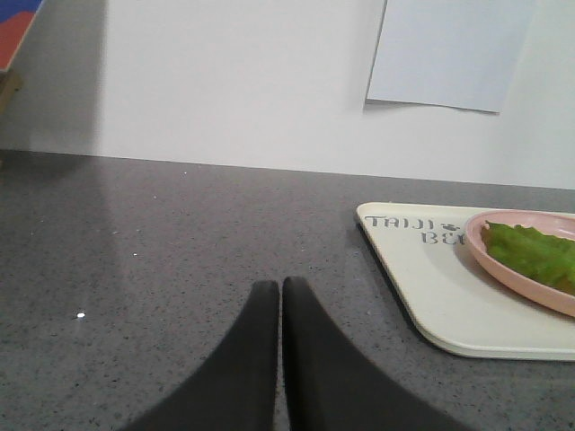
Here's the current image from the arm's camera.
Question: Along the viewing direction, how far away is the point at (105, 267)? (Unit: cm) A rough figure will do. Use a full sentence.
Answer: Looking through the camera, the point at (105, 267) is about 37 centimetres away.

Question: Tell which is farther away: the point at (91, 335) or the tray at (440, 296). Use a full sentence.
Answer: Given the point at (91, 335) and the tray at (440, 296), the farther one from the lens is the tray at (440, 296).

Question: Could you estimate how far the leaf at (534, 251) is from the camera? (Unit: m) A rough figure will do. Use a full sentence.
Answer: From the lens, the leaf at (534, 251) is about 0.41 metres away.

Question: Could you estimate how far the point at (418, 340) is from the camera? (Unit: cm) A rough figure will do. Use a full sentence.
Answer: The point at (418, 340) appears at a camera distance of 31 centimetres.

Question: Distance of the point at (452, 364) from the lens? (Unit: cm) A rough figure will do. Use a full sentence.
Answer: The range from the camera to the point at (452, 364) is 29 centimetres.

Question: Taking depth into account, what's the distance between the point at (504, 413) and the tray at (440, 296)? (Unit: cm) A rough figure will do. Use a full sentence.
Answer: A straight line from the point at (504, 413) to the tray at (440, 296) would be 12 centimetres long.

